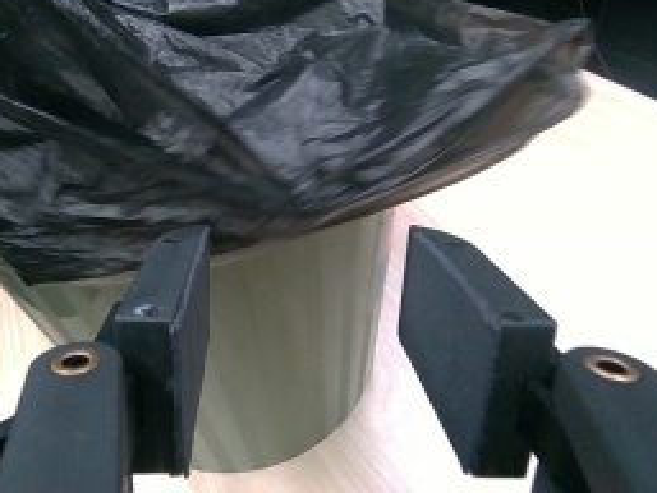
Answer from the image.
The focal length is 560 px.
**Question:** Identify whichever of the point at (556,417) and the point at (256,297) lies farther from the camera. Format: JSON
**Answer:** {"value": "point at (256,297)"}

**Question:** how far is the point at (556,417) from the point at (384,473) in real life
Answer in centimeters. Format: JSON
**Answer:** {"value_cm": 23.4}

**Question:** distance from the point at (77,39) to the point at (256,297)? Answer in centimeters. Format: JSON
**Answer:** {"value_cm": 10.6}

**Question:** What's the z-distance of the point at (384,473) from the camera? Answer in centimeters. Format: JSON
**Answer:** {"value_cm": 28.6}

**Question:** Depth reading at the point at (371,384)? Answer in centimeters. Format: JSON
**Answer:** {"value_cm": 32.1}

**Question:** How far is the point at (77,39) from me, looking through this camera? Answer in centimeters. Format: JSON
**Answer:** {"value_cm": 11.3}

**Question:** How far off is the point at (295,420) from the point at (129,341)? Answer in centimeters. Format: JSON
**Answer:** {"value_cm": 21.0}

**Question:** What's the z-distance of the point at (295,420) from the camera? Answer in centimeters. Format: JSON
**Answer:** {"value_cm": 26.6}

